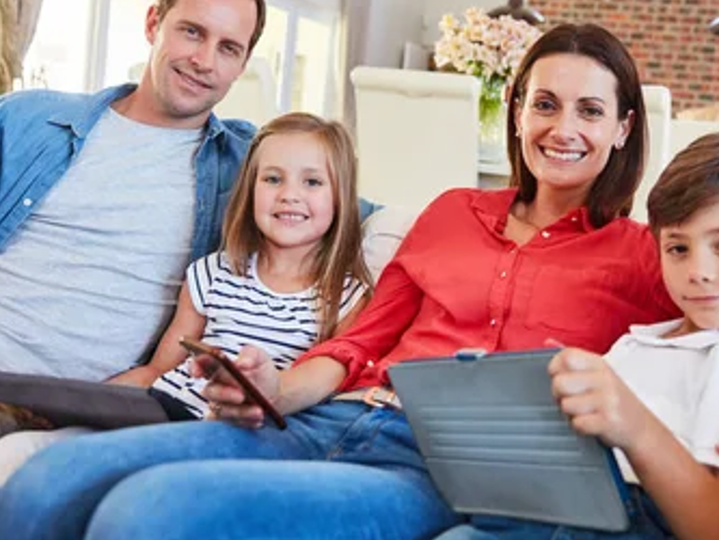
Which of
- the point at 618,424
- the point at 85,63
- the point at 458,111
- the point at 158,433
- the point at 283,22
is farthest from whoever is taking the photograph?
the point at 283,22

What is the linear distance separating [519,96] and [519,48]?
2.24 m

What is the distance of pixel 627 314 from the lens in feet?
4.27

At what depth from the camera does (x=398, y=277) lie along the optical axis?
4.80 ft

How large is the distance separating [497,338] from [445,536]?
34cm

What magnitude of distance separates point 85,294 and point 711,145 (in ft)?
3.42

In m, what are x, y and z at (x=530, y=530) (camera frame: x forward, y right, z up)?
(1.05, 0.19, -0.29)

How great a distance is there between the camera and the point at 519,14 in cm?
593

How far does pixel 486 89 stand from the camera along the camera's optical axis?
3.79 m

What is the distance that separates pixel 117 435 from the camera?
114cm

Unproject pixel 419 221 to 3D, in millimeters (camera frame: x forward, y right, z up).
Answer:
(1515, 98, 78)

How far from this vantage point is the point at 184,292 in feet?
5.23

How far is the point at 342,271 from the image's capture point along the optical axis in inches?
61.0

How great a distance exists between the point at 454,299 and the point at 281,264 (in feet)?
1.13

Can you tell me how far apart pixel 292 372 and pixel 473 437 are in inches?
14.5

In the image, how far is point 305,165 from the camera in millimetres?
1536

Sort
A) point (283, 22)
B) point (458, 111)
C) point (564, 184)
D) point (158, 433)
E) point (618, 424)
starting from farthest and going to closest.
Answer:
1. point (283, 22)
2. point (458, 111)
3. point (564, 184)
4. point (158, 433)
5. point (618, 424)

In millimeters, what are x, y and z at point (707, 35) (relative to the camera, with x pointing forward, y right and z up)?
(8877, 3394, 2285)

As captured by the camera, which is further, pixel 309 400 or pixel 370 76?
pixel 370 76

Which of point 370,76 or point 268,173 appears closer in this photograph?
point 268,173

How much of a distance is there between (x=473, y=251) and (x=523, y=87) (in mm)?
279

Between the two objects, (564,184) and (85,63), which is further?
(85,63)

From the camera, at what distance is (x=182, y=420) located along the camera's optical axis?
4.26 feet
